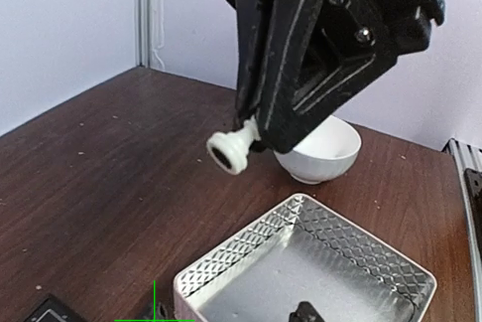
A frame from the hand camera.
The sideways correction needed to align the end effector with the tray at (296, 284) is 6.5 centimeters right.
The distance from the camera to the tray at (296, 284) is 29.4 centimeters.
